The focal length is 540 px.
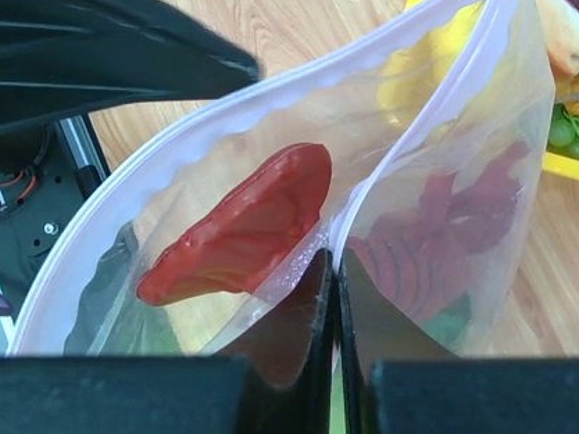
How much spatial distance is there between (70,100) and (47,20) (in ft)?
0.063

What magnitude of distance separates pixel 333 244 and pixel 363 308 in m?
0.040

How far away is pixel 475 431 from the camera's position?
0.032m

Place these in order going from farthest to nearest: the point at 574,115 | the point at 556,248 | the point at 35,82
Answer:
the point at 556,248, the point at 574,115, the point at 35,82

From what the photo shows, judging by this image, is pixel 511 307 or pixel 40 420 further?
pixel 511 307

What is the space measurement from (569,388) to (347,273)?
0.280 ft

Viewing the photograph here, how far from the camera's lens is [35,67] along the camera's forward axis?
11.7 cm

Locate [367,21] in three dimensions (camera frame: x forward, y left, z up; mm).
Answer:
(419, -62, 157)

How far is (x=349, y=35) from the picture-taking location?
1.389 ft

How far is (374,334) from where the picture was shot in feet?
0.280

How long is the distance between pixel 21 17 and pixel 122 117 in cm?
38.4

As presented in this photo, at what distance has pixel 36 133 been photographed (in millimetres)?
463

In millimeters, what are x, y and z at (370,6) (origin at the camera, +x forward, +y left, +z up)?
(419, -65, 170)

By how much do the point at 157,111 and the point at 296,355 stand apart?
42.1cm

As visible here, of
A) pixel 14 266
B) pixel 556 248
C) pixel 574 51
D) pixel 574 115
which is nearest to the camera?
pixel 574 51

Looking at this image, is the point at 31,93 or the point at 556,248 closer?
the point at 31,93

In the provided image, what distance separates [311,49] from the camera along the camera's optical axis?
1.414 ft

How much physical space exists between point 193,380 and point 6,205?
51.5cm

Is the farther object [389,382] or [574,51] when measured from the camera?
[574,51]

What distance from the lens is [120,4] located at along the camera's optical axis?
10.7cm

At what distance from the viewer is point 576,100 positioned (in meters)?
0.312

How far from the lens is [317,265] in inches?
4.92

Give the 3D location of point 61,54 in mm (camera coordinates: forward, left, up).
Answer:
(114, 47, 34)
